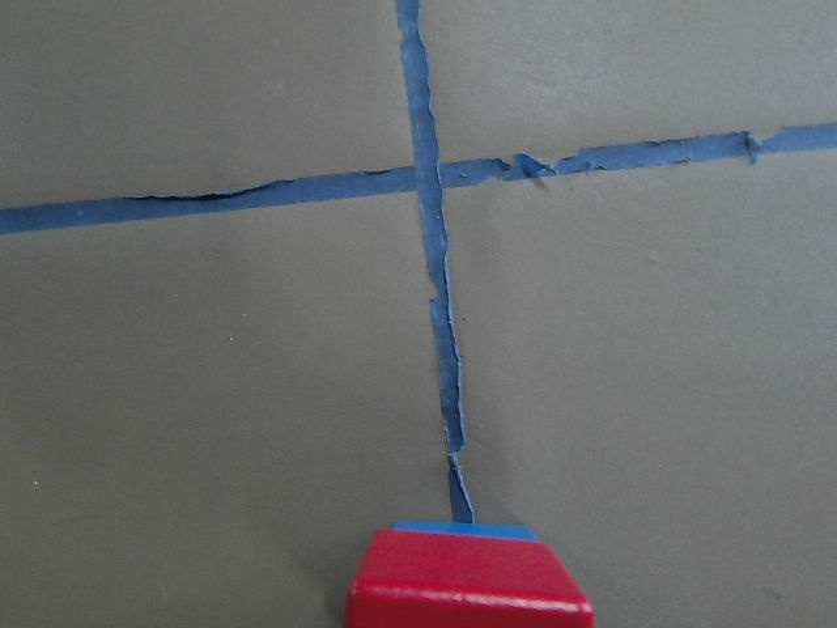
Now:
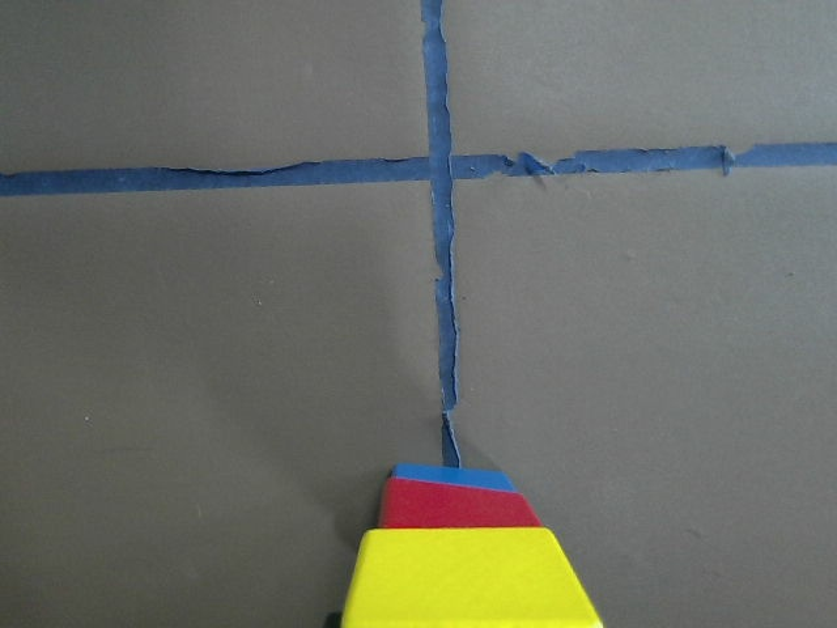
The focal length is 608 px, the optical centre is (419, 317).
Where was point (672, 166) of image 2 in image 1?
[690, 158]
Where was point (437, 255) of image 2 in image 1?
[430, 273]
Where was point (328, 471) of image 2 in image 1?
[316, 535]
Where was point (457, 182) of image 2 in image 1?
[447, 191]
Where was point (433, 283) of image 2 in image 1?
[428, 304]
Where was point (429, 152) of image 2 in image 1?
[414, 161]
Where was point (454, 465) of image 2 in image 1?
[466, 519]
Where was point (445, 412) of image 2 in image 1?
[451, 455]
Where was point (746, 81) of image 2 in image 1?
[762, 62]
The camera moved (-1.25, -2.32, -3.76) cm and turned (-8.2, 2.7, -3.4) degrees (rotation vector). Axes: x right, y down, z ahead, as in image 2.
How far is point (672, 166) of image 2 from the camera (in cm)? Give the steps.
In image 1: (690, 158)
Lens distortion: small
With the camera's turn undone = (690, 158) rotated by (8.2, -2.7, 3.4) degrees = (680, 82)
Disparity in y = 82 - 166 = -84 px
Pixels from centre = 82 - 317 = -235 px
Depth = (focal length * move down - pixels from centre * move ahead) / disparity = (608 * (-2.32) - (-235) * (-3.76)) / (-84) = (-1410.56 - 883.6) / (-84) = -2294.16 / (-84) = 27.3 cm
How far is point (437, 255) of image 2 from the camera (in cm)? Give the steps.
In image 1: (430, 273)
Lens distortion: small
With the camera's turn undone = (430, 273) rotated by (8.2, -2.7, 3.4) degrees = (407, 184)
Disparity in y = 184 - 255 = -71 px
Pixels from centre = 184 - 317 = -133 px
Depth = (focal length * move down - pixels from centre * move ahead) / disparity = (608 * (-2.32) - (-133) * (-3.76)) / (-71) = (-1410.56 - 500.08) / (-71) = -1910.64 / (-71) = 26.9 cm
